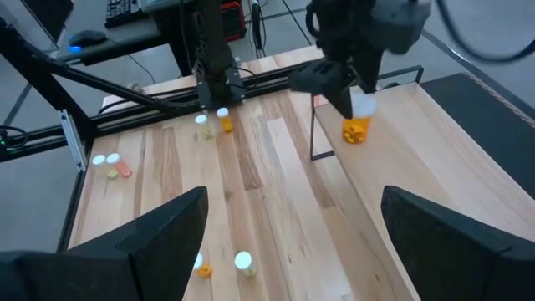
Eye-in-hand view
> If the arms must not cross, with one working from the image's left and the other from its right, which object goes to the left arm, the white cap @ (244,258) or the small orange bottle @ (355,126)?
the white cap
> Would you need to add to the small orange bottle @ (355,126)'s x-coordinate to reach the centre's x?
no
